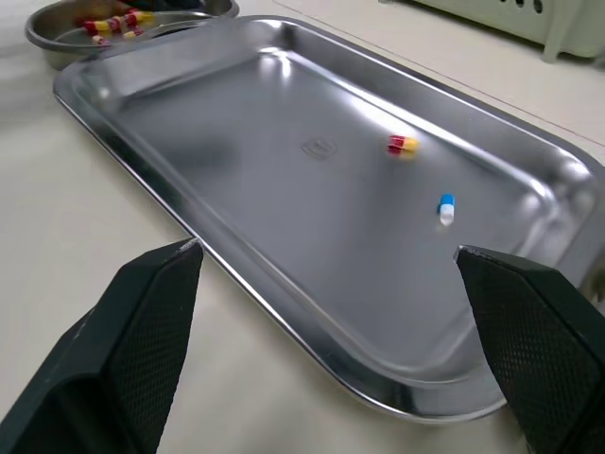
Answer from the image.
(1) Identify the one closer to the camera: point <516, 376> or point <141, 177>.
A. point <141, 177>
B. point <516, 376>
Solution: B.
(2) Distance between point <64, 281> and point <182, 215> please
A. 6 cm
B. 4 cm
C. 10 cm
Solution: A.
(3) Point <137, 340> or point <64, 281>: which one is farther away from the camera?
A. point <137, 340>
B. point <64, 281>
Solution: B.
